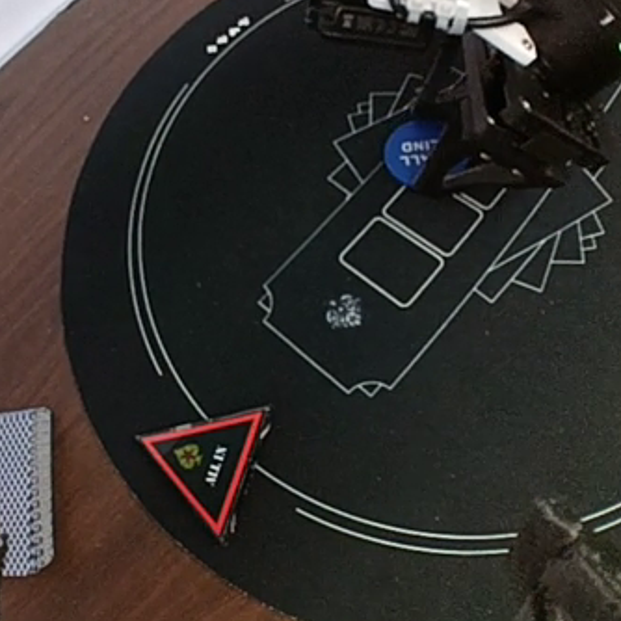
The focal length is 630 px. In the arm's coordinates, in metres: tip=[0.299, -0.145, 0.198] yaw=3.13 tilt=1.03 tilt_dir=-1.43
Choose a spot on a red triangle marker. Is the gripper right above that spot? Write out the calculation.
Red triangle marker: at (205, 458)
Spot straight below the gripper: (364, 571)
Offset right in the image ≈ -0.071 m
Offset up in the image ≈ 0.054 m
Image right, in the arm's axes = (cos(yaw), sin(yaw)) = (cos(3.13), sin(3.13)) = (-1.000, 0.012)
Image up, in the arm's axes = (-sin(yaw), cos(yaw)) = (-0.012, -1.000)
Move = offset right · image right + offset up · image up = -0.071 · (-1.000, 0.012) + 0.054 · (-0.012, -1.000) = (0.070, -0.055) m
Goal = tip + move = (0.299, -0.145) + (0.070, -0.055) = (0.369, -0.200) m
Length of the move = √(0.070² + (-0.055)²) = 0.089 m
Lined up (within 0.02 m)? 0.089 ≥ 0.02, so no
